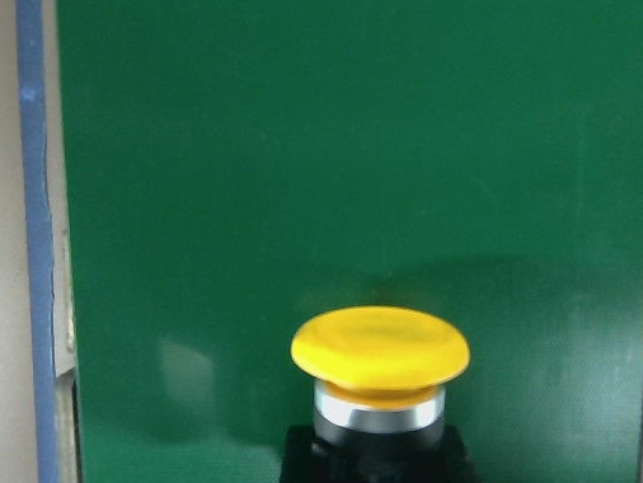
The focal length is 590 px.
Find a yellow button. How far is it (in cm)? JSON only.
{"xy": [376, 348], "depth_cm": 13.4}
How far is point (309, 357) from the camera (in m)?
0.135
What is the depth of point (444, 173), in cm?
15.4
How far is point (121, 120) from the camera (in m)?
0.153
